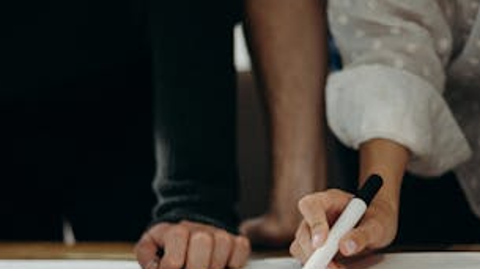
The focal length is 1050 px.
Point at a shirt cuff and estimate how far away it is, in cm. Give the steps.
Location: (395, 115)
Edges: (328, 81), (469, 154)
Apparent size = √((469 − 328)² + (154 − 81)²) = 159 px
Real size ≈ 17.0 cm
Distance = focal length × real size ÷ apparent size = 1050 × 17.0 ÷ 159 = 112.3 cm
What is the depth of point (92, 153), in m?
1.34
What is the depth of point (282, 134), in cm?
128.2
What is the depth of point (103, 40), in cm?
127.7
